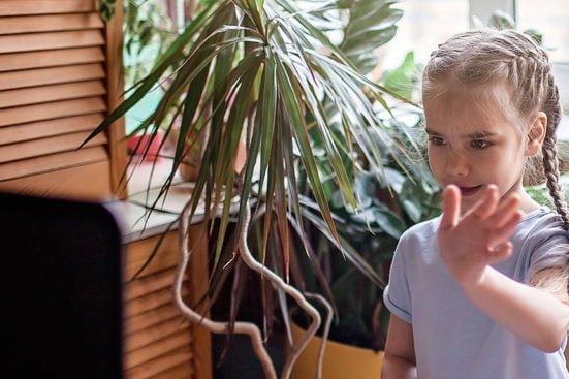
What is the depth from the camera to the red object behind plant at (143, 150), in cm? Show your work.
Edges: (126, 144), (163, 144)
Physical size parallel to the image plane ≈ 8.4 cm
Size in pixels = 163 - 126 = 37 px
Focal length ≈ 1160 px
Distance = focal length × physical size / size in pixels = 1160 × 8.4 / 37 = 263.4 cm
